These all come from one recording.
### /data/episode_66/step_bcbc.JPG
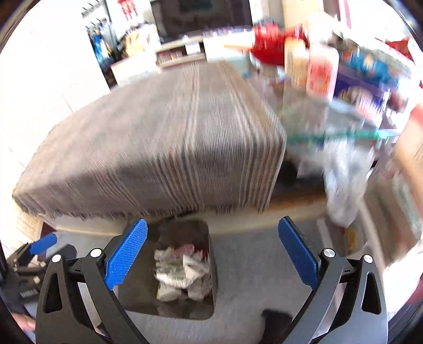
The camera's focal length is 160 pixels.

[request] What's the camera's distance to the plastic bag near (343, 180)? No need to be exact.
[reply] roughly 0.21 m
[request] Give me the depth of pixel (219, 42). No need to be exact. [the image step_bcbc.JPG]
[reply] roughly 1.14 m
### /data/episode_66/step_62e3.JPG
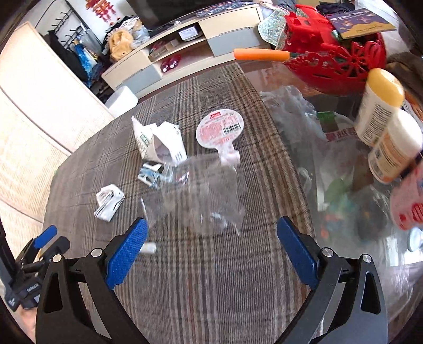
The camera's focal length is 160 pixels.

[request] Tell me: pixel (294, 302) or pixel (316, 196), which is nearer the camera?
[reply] pixel (294, 302)
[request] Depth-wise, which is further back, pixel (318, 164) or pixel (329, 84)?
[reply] pixel (318, 164)
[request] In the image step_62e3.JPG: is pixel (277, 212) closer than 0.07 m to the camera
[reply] no
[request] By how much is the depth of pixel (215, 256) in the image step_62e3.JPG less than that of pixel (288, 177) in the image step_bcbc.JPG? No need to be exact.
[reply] 0.20 m
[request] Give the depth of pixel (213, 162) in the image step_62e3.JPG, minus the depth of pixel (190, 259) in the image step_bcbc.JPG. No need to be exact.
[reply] -0.09 m
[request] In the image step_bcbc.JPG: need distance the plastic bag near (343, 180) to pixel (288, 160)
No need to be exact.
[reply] roughly 0.14 m
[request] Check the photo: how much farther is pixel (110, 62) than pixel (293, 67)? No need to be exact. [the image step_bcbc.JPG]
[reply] roughly 1.09 m
